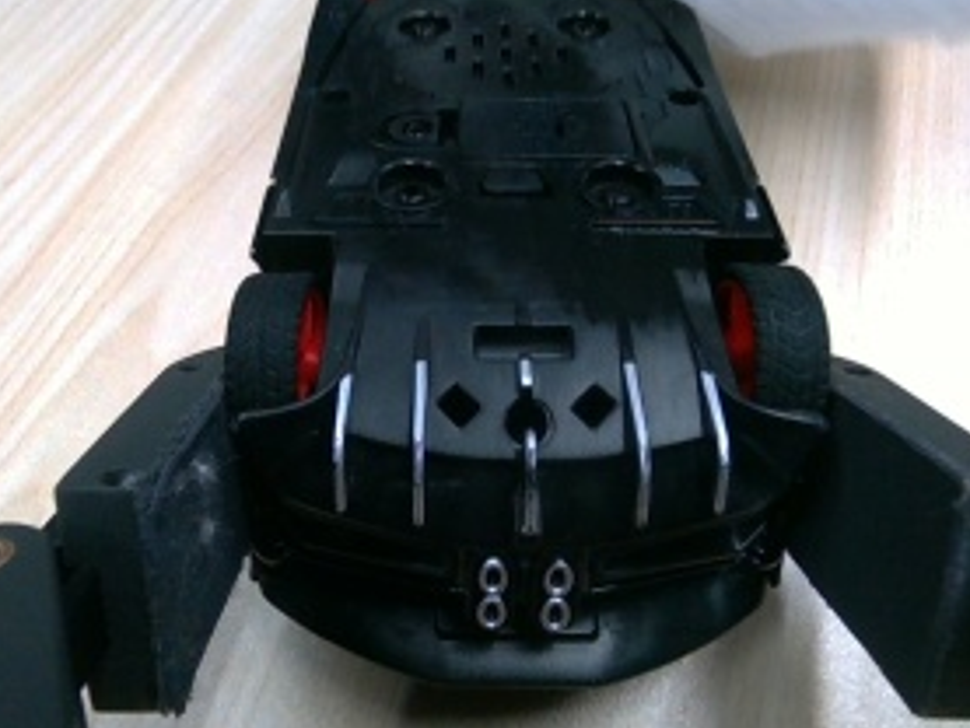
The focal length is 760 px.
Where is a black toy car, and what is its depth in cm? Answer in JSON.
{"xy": [523, 383], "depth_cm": 7.3}
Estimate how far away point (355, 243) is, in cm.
8.3
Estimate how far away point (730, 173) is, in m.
0.090
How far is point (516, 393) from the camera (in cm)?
7.3
